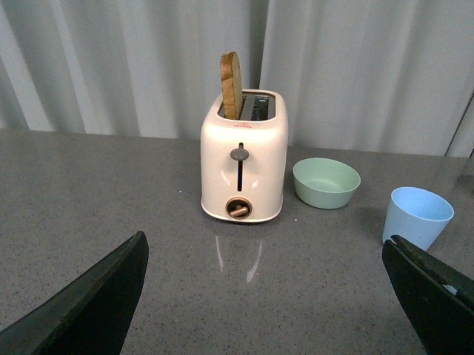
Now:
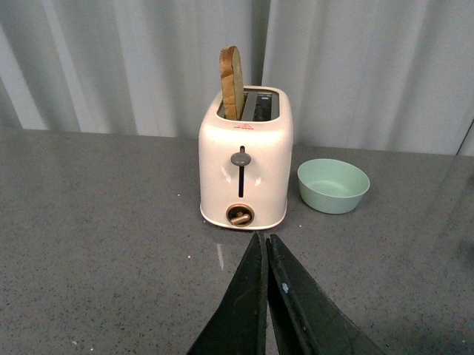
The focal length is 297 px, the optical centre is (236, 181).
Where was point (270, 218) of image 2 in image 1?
[267, 211]
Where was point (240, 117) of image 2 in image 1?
[239, 117]
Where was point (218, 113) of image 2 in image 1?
[218, 113]
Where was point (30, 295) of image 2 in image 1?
[44, 280]
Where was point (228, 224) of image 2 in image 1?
[227, 217]
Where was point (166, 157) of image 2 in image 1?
[168, 157]
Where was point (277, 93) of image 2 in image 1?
[273, 96]
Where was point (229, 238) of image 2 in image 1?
[229, 230]
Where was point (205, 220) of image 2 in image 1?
[206, 214]
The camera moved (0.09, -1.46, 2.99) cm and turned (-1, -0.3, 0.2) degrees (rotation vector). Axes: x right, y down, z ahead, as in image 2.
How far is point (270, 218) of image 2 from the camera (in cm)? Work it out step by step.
In image 1: (267, 211)
Lens distortion: small
Without the rotation = (267, 211) rotated by (1, 0.3, -0.2) degrees = (269, 206)
Disparity in y = 206 − 218 = -12 px
Pixels from centre = 206 − 181 = 25 px
Depth = (focal length × move down − pixels from centre × move ahead) ÷ disparity = (297 × (-1.46) − 25 × 2.99) ÷ (-12) = (-433.62 − 74.75) ÷ (-12) = -508.37 ÷ (-12) = 42.4 cm
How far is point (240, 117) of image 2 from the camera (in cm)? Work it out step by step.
In image 1: (239, 117)
Lens distortion: small
Without the rotation = (239, 117) rotated by (1, 0.3, -0.2) degrees = (240, 112)
Disparity in y = 112 − 117 = -5 px, too small to triangulate
Depth ≈ 44.5 cm
